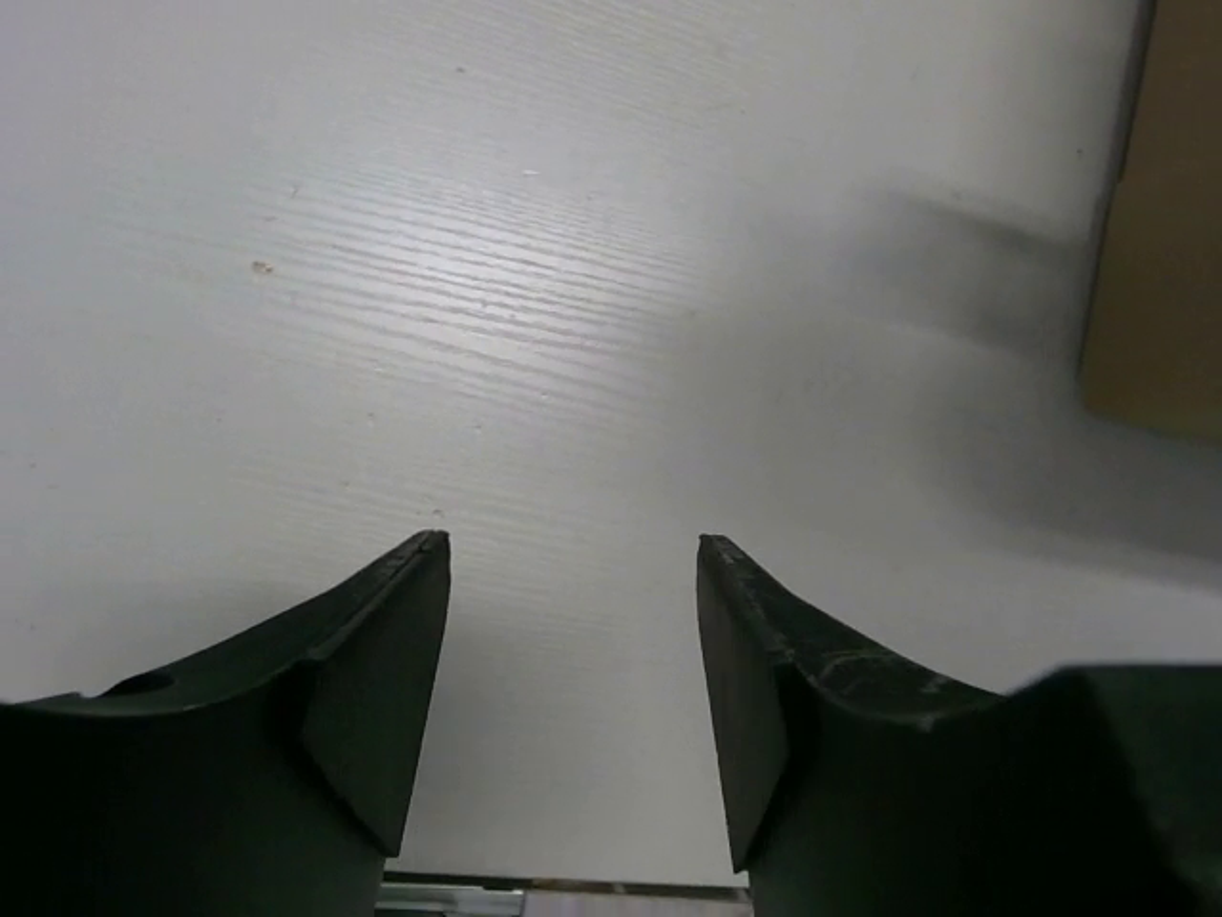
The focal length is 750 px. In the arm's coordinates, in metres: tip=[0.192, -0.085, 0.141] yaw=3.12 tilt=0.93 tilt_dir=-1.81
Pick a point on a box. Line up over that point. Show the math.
Box: pixel (1156, 249)
Where the gripper would land: (482, 514)
Error right in the image ≈ 0.266 m
Error up in the image ≈ 0.108 m
Image right, in the arm's axes = (cos(yaw), sin(yaw)) = (cos(3.12), sin(3.12)) = (-1.000, 0.022)
Image up, in the arm's axes = (-sin(yaw), cos(yaw)) = (-0.022, -1.000)
Move = error right × image right + error up × image up = 0.266 × (-1.000, 0.022) + 0.108 × (-0.022, -1.000) = (-0.268, -0.102) m
Goal = tip + move = (0.192, -0.085) + (-0.268, -0.102) = (-0.076, -0.187) m
Length of the move = √((-0.268)² + (-0.102)²) = 0.287 m
Lined up already (within 0.02 m)? 0.287 ≥ 0.02, so no
